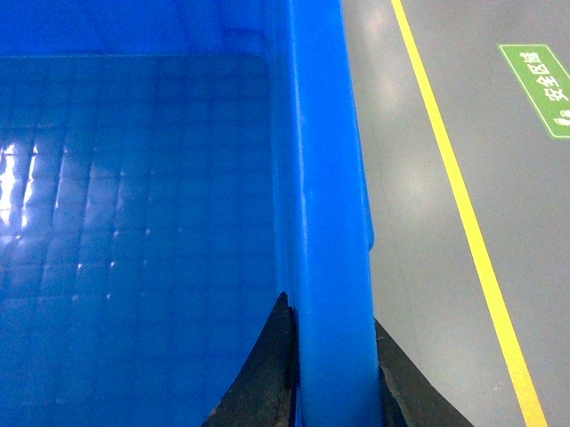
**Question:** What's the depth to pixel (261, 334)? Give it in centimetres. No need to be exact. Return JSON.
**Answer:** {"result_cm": 8}

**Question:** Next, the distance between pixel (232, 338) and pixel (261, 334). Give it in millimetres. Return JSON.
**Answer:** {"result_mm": 154}

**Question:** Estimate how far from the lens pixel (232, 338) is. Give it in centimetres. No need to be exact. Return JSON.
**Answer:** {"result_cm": 22}

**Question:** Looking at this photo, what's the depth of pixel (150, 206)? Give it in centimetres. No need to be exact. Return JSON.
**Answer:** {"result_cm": 24}

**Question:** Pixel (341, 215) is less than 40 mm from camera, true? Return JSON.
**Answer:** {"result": false}

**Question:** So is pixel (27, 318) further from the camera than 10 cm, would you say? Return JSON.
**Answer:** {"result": true}

